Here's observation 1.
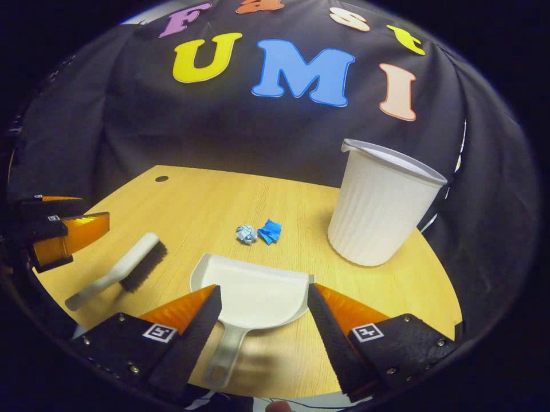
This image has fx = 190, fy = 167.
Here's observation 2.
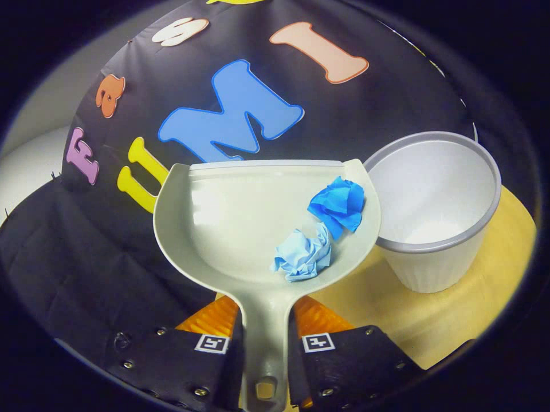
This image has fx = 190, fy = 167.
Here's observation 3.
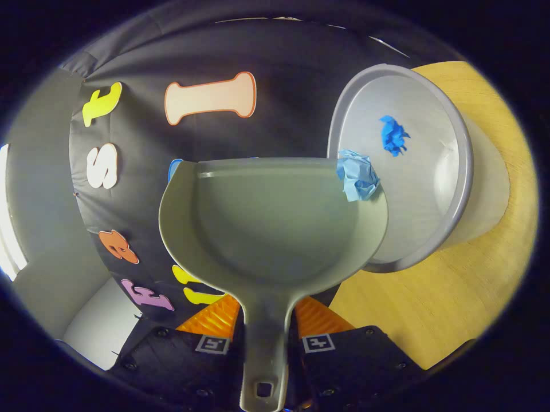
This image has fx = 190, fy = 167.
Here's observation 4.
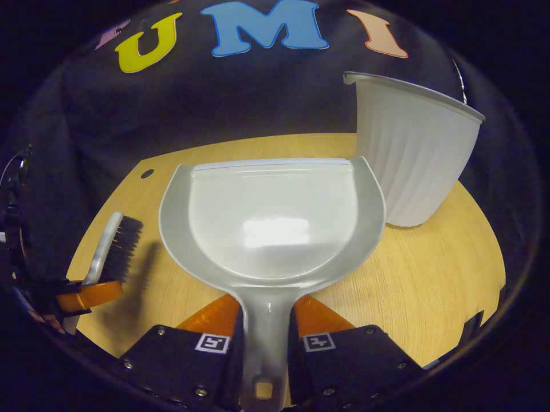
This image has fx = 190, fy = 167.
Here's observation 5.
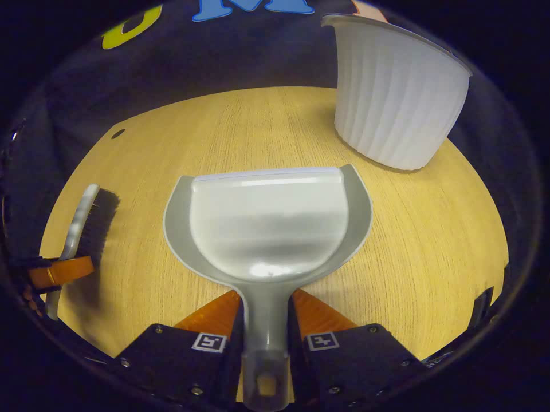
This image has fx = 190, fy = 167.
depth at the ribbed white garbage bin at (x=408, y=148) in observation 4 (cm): 14.4
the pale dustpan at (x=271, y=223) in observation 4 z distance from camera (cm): 17.0
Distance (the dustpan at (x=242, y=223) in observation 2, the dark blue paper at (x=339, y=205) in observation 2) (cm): 9.0
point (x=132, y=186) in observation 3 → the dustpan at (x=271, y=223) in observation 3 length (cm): 64.4
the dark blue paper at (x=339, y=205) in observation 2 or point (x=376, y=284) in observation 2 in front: dark blue paper at (x=339, y=205) in observation 2
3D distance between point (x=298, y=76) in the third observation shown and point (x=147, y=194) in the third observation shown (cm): 70.2
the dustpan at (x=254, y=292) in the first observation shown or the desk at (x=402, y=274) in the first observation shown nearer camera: dustpan
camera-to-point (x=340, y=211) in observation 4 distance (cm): 16.9
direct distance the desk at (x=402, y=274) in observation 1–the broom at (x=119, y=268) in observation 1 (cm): 59.6
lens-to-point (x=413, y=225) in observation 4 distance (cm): 23.5
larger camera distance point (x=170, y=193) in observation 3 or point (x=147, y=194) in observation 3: point (x=147, y=194) in observation 3
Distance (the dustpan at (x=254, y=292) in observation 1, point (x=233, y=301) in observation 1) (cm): 4.0
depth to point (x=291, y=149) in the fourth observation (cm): 44.1
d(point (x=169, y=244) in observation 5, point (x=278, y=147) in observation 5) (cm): 20.4
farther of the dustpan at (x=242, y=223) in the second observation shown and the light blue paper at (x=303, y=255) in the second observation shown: dustpan
